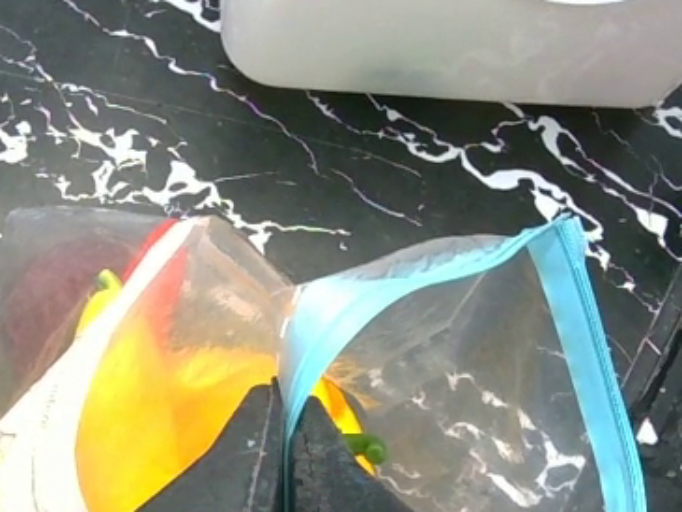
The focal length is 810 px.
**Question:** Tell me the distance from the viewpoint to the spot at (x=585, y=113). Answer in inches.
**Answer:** around 18.9 inches

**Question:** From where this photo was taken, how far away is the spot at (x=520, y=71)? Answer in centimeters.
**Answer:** around 42.3 centimeters

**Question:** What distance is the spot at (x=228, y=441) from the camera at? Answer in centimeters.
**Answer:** around 11.2 centimeters

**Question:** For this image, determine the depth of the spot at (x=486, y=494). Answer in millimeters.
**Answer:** around 354 millimeters

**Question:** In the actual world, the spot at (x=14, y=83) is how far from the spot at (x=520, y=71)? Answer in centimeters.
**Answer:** around 25.7 centimeters

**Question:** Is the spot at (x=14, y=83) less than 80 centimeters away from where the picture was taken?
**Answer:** yes

